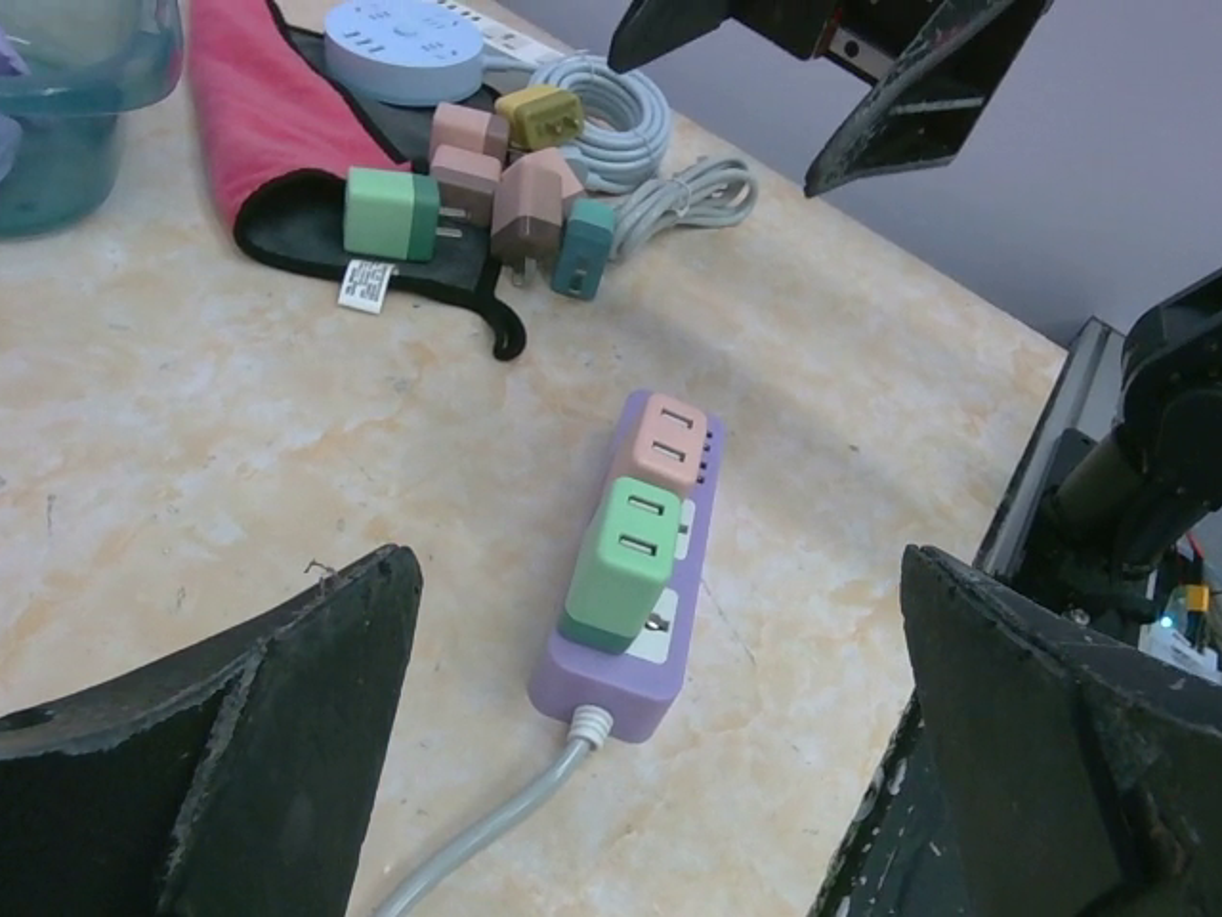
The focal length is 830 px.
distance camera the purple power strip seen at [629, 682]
The purple power strip seen at [629, 682] is at a depth of 10.9 inches.
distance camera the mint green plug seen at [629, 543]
The mint green plug seen at [629, 543] is at a depth of 10.3 inches.
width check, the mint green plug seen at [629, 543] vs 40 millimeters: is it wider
no
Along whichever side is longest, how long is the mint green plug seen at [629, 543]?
The estimated length of the mint green plug seen at [629, 543] is 2.2 inches.
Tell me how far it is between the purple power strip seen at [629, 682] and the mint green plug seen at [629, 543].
The vector from the purple power strip seen at [629, 682] to the mint green plug seen at [629, 543] has a length of 2.0 inches.
